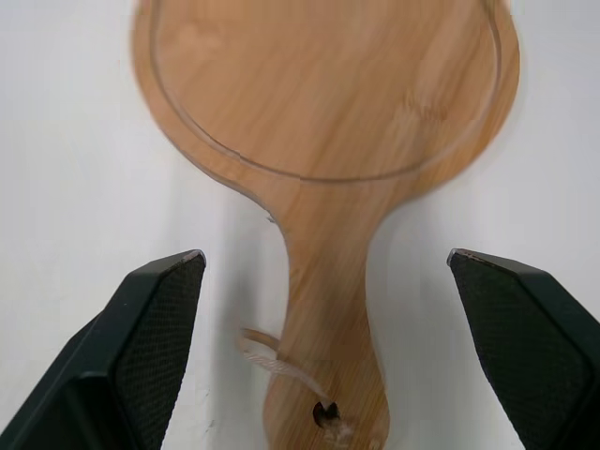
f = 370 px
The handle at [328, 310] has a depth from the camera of 11.9cm.
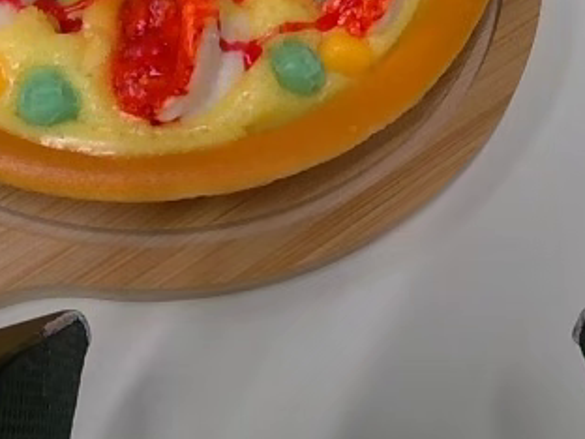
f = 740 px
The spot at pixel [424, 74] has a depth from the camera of 14.7cm.
